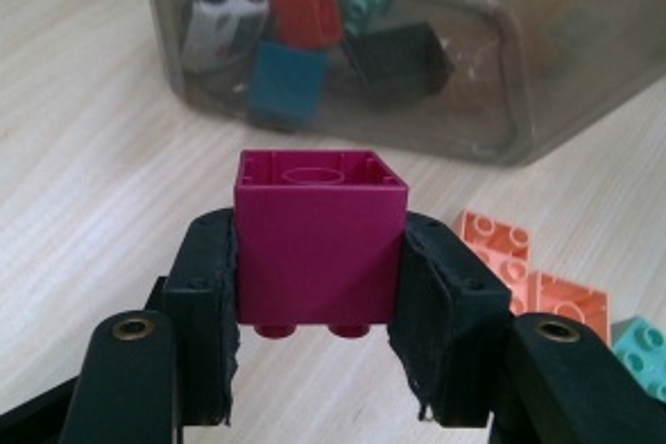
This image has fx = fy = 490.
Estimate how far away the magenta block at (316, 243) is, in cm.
9.3
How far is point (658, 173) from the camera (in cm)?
26.7
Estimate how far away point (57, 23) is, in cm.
25.4
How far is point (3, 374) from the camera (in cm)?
18.2
